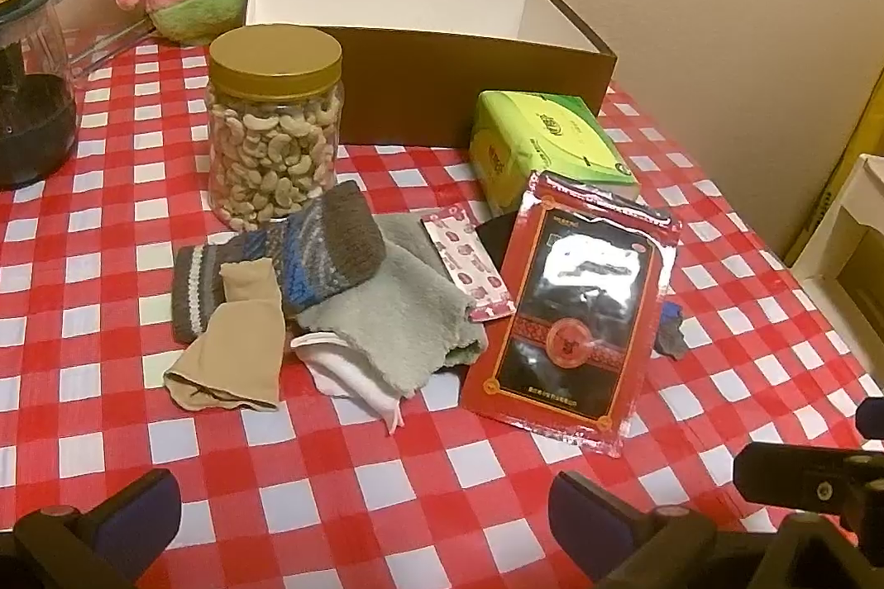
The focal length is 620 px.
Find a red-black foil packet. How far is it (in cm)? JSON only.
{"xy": [590, 260], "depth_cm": 37.4}
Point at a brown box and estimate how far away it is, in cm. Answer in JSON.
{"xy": [429, 37], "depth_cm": 47.9}
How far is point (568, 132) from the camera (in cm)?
45.8
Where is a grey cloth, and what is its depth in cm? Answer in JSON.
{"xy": [406, 316], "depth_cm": 36.8}
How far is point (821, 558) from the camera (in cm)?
6.7
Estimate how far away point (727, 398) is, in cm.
39.7
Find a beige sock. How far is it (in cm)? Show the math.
Location: (231, 365)
Edge pixels: (224, 264), (224, 408)
Apparent size = 408 - 264 = 144 px
Physical size: about 8.7 cm
Distance from the camera = focal length * physical size / apparent size = 620 * 8.7 / 144 = 37.5 cm
